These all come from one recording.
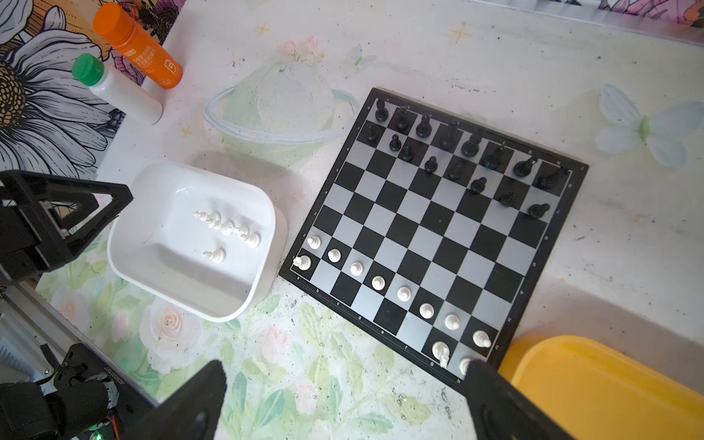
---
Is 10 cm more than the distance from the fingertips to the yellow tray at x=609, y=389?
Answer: no
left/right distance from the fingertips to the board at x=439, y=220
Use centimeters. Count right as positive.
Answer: 12.0
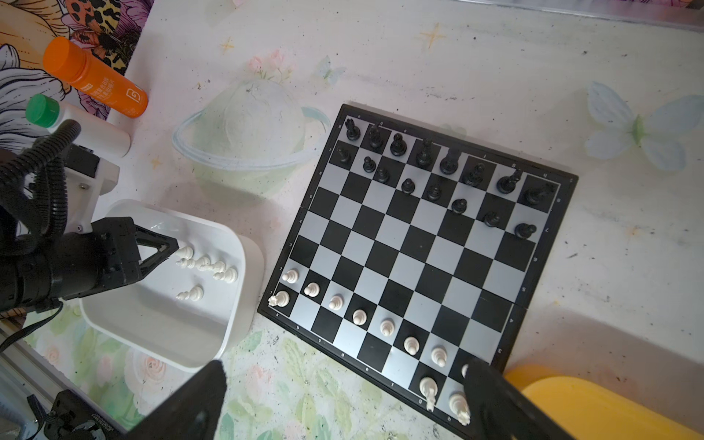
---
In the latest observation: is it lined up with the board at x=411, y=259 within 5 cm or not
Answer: no
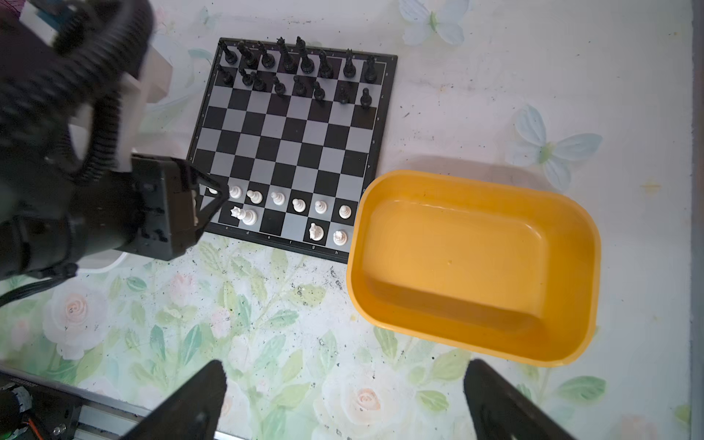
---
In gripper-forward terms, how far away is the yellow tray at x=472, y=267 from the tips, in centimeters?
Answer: 19.9
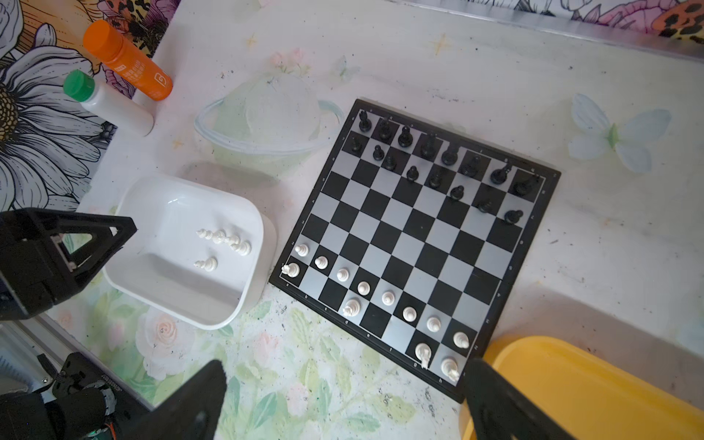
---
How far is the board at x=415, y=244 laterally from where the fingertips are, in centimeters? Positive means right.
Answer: 9.4
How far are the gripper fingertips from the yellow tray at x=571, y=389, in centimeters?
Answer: 33.2
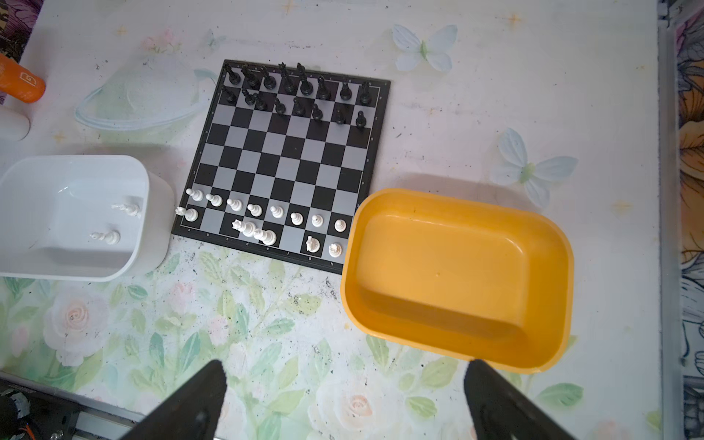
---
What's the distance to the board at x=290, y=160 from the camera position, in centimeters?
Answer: 37.4
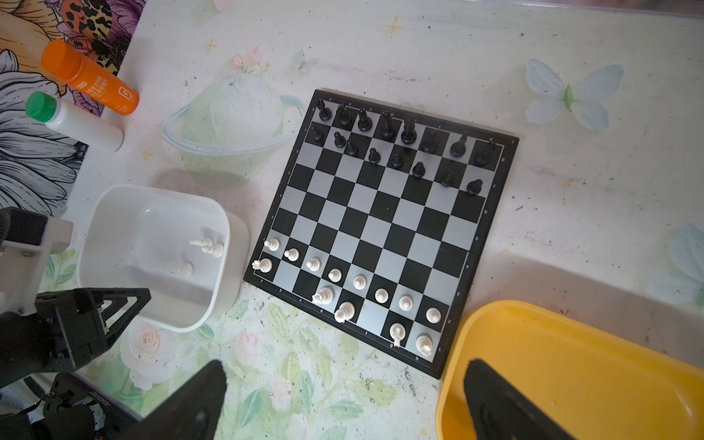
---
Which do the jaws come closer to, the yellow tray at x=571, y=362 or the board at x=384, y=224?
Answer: board
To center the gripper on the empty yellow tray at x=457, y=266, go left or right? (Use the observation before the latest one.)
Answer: right
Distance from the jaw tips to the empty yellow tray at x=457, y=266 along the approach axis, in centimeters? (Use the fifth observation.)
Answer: 21.9
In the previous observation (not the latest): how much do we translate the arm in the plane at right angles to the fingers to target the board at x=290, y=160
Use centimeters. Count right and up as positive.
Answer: [-7.9, 0.9]
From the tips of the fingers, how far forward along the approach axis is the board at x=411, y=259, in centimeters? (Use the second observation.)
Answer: 18.2
